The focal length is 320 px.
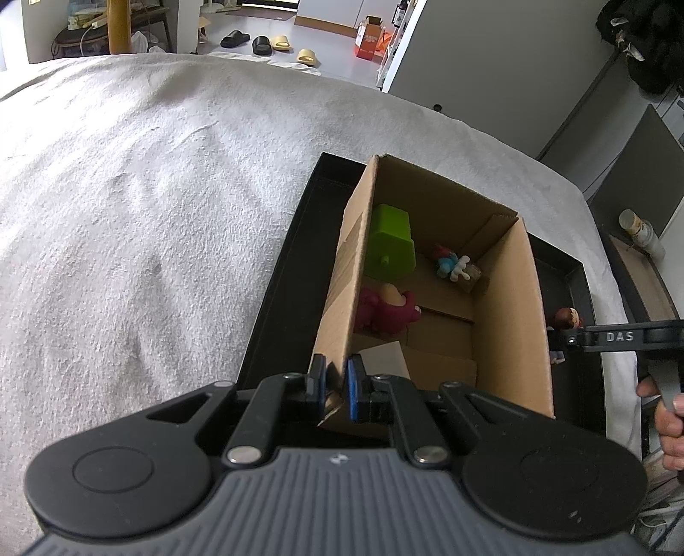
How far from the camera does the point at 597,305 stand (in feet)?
1.281

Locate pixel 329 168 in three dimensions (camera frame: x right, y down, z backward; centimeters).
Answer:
(-0.9, -13.3, -34.3)

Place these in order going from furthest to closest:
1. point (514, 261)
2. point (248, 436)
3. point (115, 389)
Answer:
1. point (514, 261)
2. point (115, 389)
3. point (248, 436)

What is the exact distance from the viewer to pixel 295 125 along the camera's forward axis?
1.353 ft

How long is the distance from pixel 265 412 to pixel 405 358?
18.6 cm

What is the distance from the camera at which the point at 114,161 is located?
12.10 inches

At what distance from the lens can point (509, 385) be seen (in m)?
0.217

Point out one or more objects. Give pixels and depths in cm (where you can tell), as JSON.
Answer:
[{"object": "white fluffy cover", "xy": [128, 213], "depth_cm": 27.4}, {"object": "black tray", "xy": [281, 273], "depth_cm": 27.3}, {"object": "brown-haired doll", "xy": [568, 319], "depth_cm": 32.1}, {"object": "cardboard box", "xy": [508, 299], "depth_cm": 25.0}, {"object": "floor", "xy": [265, 60]}, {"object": "grey cabinet", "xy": [491, 56], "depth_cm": 103.4}]

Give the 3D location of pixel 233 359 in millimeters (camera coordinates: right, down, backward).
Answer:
(-78, 55, -227)

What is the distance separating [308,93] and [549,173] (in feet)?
1.778

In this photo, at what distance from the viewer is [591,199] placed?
2.089ft

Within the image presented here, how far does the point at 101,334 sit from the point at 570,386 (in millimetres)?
493

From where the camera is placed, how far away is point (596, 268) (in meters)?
0.437

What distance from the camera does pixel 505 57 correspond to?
3.340ft

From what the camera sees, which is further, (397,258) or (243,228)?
(243,228)

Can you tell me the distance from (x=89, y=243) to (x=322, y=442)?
28.5 cm

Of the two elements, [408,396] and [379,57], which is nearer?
[408,396]

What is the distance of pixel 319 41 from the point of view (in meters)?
1.744
